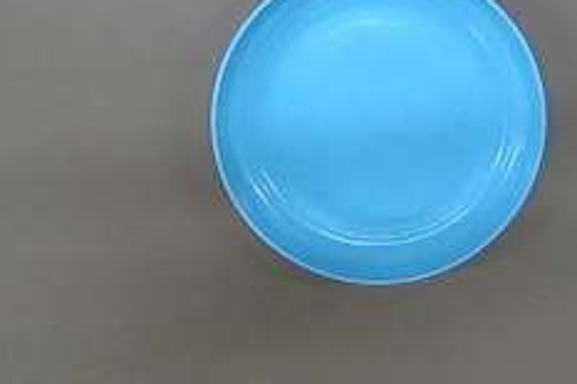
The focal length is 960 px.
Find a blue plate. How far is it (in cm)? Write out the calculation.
Pixel: (380, 102)
Edge pixels: (211, 121), (546, 121)
Apparent size = 546 - 211 = 335 px
Physical size ≈ 19.7 cm
Distance = focal length · physical size / apparent size = 960 · 19.7 / 335 = 56.5 cm
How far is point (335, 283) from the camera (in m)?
0.602
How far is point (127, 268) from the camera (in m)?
0.598
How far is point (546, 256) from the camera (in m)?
0.603
